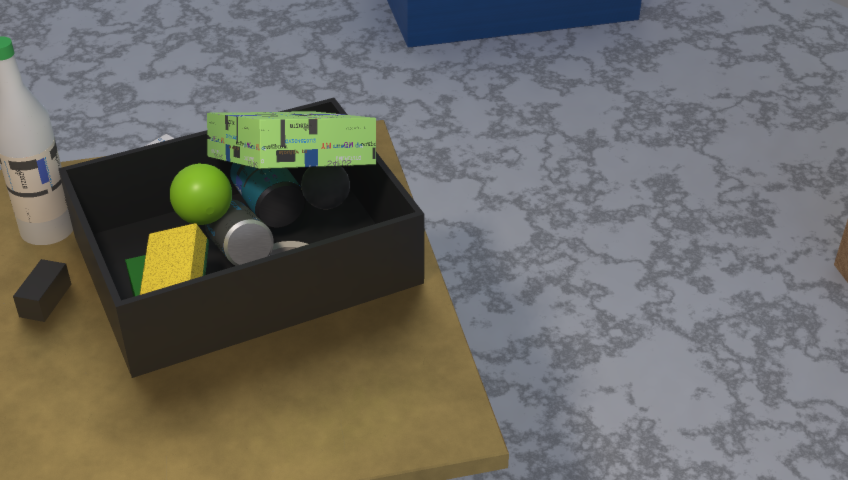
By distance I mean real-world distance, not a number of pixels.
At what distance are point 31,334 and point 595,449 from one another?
1090 mm

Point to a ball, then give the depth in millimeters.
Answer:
(325, 186), 1568 millimeters

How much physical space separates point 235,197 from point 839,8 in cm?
236.3

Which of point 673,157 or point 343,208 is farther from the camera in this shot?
point 673,157

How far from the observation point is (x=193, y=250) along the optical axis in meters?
1.469

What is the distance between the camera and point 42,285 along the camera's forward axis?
1.518m

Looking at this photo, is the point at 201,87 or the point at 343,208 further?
the point at 201,87

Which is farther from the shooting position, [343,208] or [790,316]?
[790,316]

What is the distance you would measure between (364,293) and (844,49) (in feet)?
7.255

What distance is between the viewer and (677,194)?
9.060 ft

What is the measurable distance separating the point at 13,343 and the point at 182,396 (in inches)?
9.65

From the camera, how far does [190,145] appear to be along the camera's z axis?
5.373ft

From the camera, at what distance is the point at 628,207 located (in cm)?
272.3

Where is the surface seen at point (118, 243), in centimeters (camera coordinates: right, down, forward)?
(-42.5, 0.5, 163.8)

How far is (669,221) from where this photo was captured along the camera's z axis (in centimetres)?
268.4

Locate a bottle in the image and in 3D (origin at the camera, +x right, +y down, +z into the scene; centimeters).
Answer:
(30, 158), at (-51.8, -10.7, 154.7)

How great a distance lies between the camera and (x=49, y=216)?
5.291 ft

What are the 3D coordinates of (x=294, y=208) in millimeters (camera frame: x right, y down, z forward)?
(-178, -43, 1614)

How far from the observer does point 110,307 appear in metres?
1.439
